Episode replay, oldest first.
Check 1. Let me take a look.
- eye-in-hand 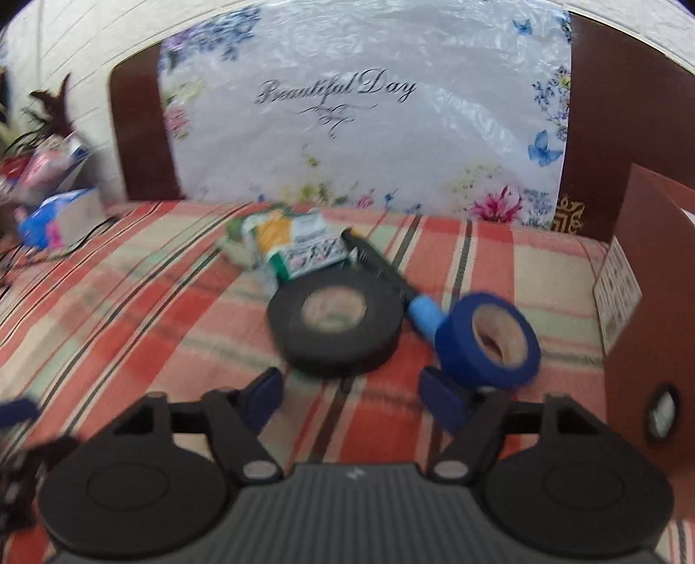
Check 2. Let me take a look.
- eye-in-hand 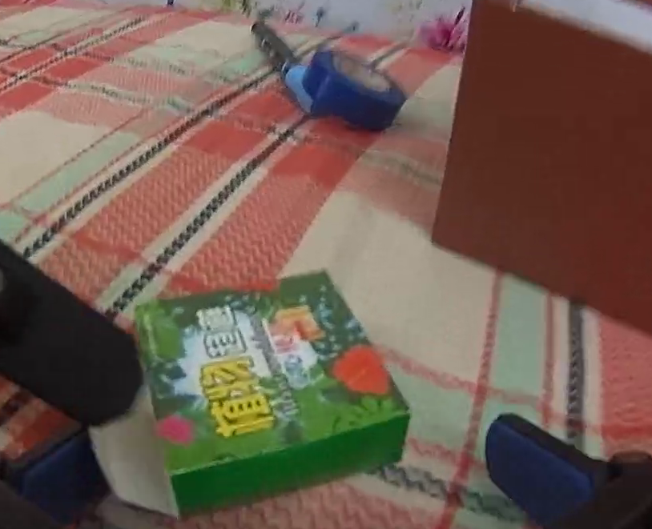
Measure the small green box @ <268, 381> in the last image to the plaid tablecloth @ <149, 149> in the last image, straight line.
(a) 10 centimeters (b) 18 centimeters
(b) 18 centimeters
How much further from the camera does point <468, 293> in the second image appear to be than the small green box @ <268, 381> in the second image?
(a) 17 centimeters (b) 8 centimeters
(b) 8 centimeters
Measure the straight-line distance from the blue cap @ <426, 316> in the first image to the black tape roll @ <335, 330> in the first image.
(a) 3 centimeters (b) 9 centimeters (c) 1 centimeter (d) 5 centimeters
(d) 5 centimeters
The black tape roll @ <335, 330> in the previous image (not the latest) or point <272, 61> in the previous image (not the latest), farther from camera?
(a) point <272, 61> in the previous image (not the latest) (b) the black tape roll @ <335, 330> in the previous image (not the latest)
(a) point <272, 61> in the previous image (not the latest)
